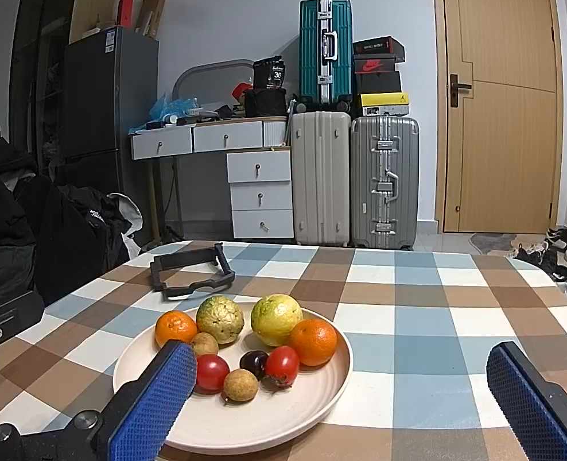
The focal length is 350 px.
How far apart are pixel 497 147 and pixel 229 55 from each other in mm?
1933

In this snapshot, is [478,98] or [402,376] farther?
[478,98]

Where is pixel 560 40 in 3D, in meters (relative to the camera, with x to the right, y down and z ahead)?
(1.875, -1.419, 1.649)

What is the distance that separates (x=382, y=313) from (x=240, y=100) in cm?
193.0

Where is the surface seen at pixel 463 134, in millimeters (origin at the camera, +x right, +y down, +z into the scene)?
(1154, -651, 2029)

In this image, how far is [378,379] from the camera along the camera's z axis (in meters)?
0.26

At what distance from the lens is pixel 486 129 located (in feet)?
6.51

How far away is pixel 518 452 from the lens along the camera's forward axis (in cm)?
15.8

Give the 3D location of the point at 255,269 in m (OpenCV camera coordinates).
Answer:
(-0.043, 0.058, 0.530)

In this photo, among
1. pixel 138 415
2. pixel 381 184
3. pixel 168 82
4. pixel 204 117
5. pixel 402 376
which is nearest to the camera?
pixel 138 415

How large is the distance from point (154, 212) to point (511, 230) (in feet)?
8.18

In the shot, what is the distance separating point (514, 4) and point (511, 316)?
252.4 centimetres

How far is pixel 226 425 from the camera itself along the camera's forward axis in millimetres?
223

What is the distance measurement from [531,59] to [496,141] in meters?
0.68

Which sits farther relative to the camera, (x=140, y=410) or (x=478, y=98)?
(x=478, y=98)

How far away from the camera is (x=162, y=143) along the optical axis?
6.261 feet

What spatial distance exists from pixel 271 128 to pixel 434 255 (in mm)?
1448

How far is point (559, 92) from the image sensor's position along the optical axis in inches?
69.20

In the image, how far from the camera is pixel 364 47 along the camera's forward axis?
69.79 inches

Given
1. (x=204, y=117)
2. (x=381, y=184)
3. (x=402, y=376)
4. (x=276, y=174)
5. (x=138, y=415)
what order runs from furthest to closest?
1. (x=204, y=117)
2. (x=276, y=174)
3. (x=381, y=184)
4. (x=402, y=376)
5. (x=138, y=415)

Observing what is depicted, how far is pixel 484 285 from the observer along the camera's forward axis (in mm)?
412

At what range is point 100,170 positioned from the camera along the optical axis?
6.633ft

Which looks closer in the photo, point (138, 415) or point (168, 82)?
point (138, 415)
